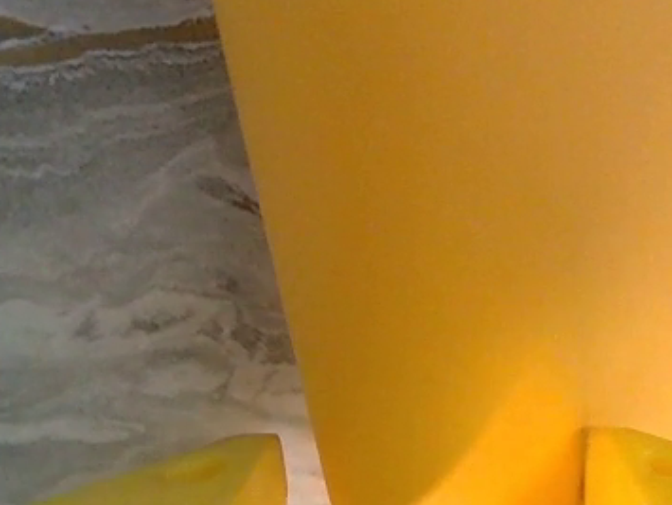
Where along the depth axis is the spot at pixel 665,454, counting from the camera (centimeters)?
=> 8 cm
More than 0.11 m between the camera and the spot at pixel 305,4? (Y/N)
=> N
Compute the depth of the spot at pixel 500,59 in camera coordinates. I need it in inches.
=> 3 in
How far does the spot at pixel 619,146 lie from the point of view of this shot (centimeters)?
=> 8 cm
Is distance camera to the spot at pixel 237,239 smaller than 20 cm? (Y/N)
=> Y
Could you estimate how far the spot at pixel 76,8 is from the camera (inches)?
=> 3 in
